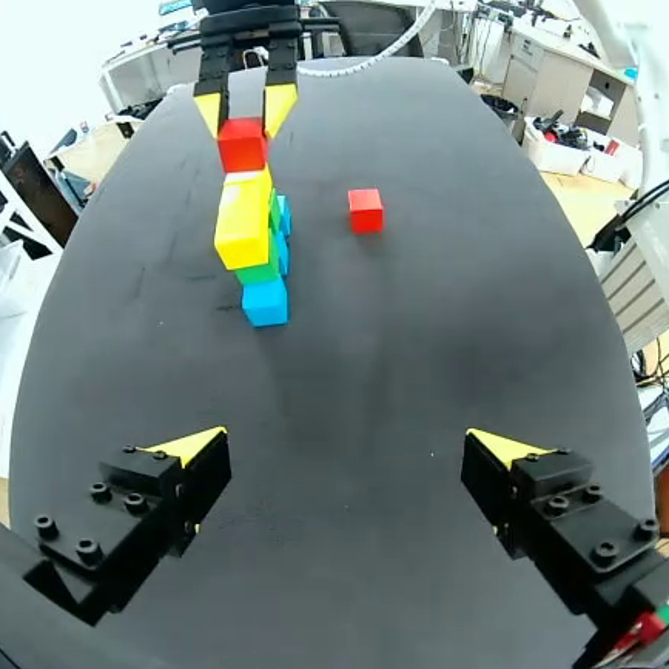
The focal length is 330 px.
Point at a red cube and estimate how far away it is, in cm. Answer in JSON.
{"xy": [366, 201], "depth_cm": 28.9}
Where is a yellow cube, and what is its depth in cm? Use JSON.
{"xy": [239, 238], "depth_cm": 19.5}
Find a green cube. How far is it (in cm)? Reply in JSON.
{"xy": [262, 273], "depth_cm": 23.3}
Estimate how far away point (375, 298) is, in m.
0.274
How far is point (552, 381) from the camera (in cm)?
22.9
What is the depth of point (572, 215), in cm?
138.3
